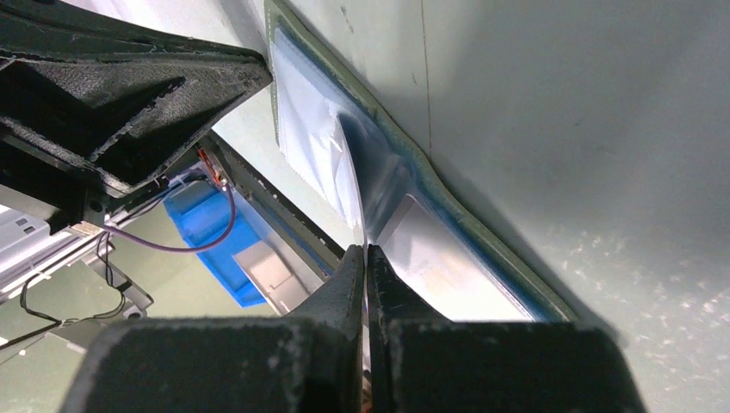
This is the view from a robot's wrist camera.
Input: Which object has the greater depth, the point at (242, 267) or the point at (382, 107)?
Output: The point at (242, 267)
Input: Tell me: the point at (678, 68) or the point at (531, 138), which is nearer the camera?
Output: The point at (678, 68)
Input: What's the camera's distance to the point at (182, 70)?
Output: 14.5 centimeters
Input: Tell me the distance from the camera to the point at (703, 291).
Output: 7.0 centimeters
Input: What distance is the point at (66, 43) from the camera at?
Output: 12.4 centimeters
